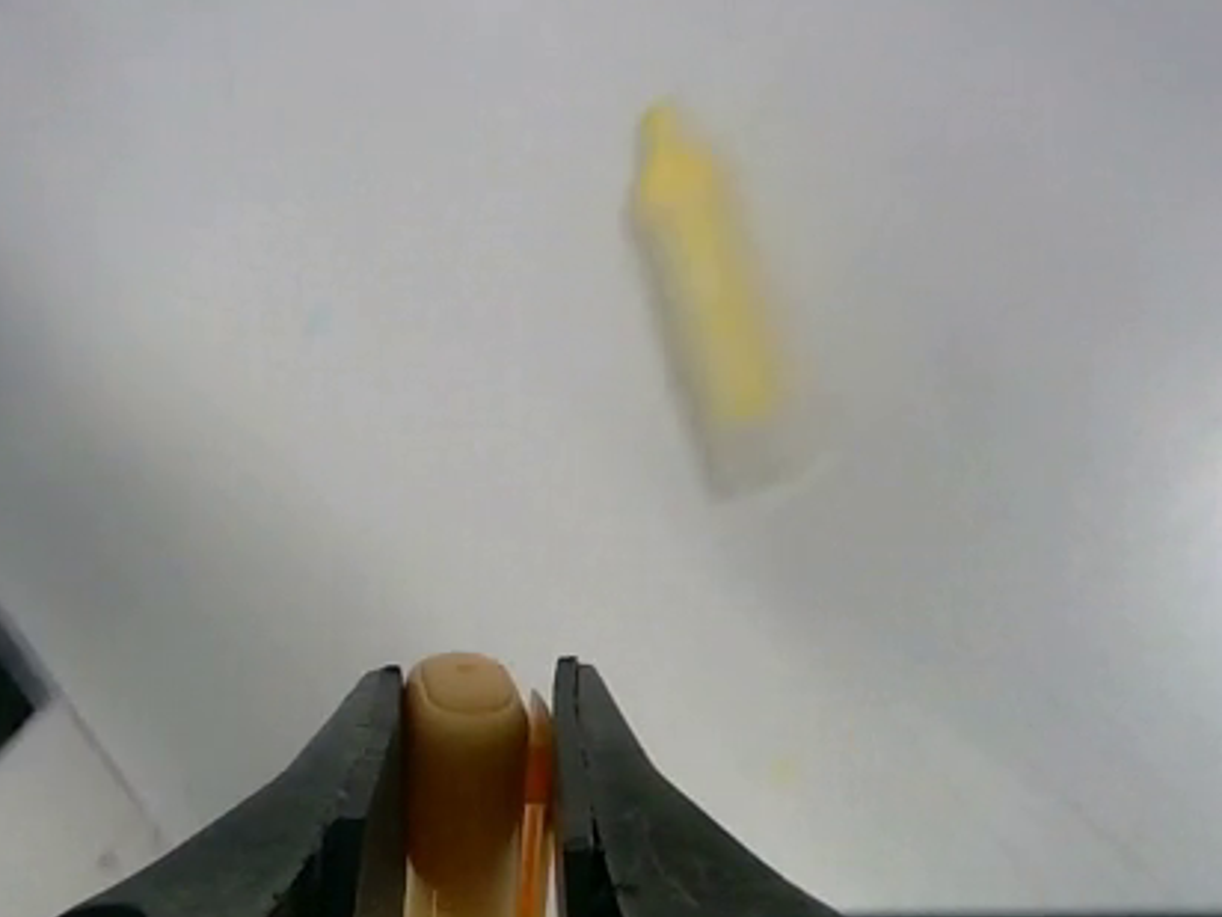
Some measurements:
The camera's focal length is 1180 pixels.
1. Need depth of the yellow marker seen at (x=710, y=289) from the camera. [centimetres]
29.1 centimetres
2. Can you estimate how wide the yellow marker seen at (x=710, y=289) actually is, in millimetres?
25 millimetres
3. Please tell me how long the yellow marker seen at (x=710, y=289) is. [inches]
4.0 inches
